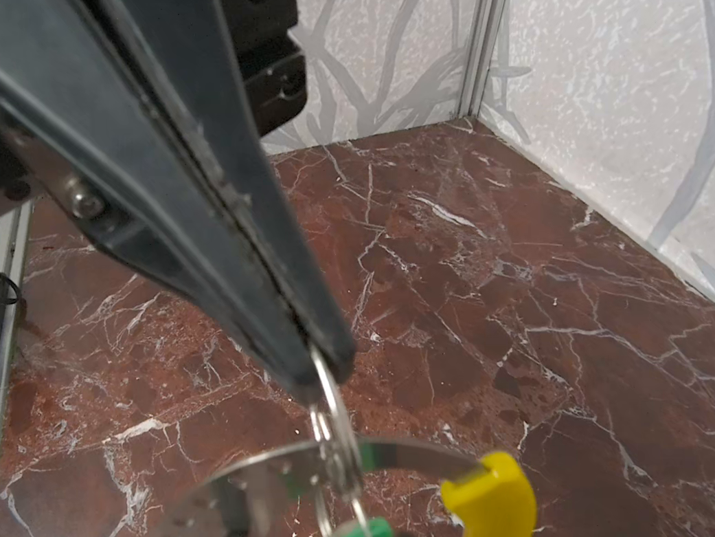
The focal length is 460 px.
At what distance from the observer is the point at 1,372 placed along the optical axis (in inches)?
15.92

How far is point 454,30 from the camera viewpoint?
79.8 cm

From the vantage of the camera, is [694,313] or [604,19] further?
[604,19]

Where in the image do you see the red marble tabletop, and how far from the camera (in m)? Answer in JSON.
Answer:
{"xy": [562, 336], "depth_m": 0.485}

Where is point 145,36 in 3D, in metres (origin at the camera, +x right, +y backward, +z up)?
(-0.031, -0.067, 0.032)

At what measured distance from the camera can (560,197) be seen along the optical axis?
0.67 meters

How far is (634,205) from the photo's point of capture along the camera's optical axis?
25.31 inches

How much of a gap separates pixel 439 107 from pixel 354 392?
1.988ft

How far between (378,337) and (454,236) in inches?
7.41

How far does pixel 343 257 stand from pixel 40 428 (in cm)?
34.2

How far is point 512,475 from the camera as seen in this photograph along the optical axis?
0.10 metres

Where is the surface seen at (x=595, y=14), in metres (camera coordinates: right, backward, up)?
(0.300, -0.642, 0.304)

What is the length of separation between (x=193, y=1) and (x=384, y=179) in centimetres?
61.8

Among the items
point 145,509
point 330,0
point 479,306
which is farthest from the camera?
point 330,0

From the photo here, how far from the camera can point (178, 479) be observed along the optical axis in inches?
13.81

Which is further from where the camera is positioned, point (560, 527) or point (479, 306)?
point (479, 306)

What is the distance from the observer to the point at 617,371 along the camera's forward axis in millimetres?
459

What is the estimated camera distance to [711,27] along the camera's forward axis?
1.738 feet
